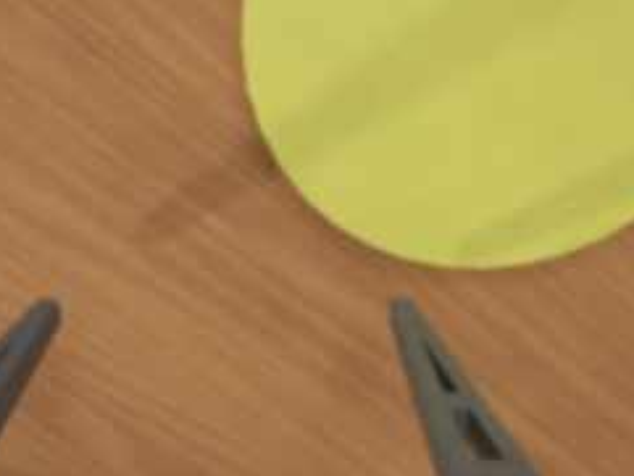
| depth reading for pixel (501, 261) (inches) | 4.7 |
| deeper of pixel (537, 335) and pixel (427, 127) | pixel (537, 335) |
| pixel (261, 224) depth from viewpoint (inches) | 4.5 |
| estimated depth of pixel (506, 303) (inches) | 5.1 |
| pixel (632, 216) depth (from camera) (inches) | 4.6 |
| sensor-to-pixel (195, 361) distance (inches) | 5.1 |
